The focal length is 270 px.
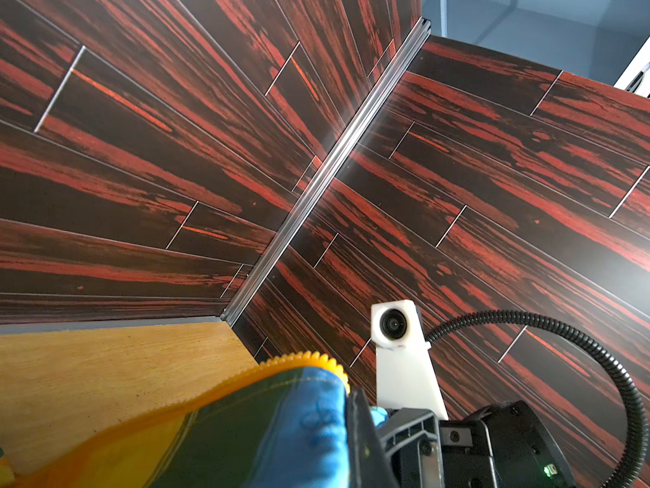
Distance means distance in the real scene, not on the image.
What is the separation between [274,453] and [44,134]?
1.475ft

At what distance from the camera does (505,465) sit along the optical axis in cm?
19.7

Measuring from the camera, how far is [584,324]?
48.4cm

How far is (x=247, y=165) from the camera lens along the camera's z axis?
58.4cm

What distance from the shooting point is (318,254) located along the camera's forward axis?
2.466ft

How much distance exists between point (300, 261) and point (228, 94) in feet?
1.386

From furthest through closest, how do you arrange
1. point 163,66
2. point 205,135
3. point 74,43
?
point 205,135
point 163,66
point 74,43

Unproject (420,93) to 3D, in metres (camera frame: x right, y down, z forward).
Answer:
(0.259, -0.376, 0.724)

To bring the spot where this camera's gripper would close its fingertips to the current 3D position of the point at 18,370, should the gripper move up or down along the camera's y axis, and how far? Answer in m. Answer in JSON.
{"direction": "down", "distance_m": 0.103}

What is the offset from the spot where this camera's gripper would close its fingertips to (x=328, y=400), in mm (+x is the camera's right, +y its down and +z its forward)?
(-4, -6, -7)

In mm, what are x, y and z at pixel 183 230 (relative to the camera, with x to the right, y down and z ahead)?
(-278, -24, 562)

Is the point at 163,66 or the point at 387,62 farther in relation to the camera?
the point at 387,62

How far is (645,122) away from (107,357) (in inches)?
42.19

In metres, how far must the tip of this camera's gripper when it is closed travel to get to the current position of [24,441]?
0.445

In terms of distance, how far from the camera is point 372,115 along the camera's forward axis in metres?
0.766

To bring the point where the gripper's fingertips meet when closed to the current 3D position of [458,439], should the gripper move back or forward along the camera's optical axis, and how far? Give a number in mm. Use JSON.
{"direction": "forward", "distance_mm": 78}

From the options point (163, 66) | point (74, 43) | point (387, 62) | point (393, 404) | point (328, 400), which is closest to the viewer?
point (328, 400)

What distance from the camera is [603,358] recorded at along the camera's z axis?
0.185m

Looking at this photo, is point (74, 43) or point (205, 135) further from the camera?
point (205, 135)

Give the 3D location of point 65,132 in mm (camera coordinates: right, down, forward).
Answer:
(-317, -127, 359)

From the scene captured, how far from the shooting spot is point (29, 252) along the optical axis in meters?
0.406

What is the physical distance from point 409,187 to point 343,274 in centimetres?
26.5

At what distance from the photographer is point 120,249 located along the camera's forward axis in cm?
49.3

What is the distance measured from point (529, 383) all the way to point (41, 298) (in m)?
0.855

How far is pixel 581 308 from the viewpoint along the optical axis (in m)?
0.491

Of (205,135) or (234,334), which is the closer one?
(205,135)

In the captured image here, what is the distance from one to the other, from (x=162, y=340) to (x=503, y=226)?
2.456 feet
